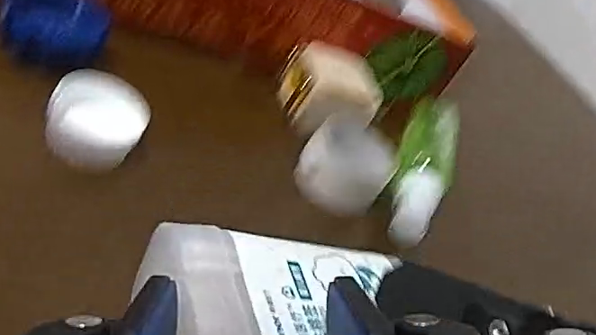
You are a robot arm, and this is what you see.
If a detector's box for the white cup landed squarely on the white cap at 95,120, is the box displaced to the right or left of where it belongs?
left
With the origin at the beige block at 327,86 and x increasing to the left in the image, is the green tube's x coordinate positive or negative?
negative
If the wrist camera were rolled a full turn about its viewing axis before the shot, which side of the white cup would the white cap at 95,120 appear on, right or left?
left
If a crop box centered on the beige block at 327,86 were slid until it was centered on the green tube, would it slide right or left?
right
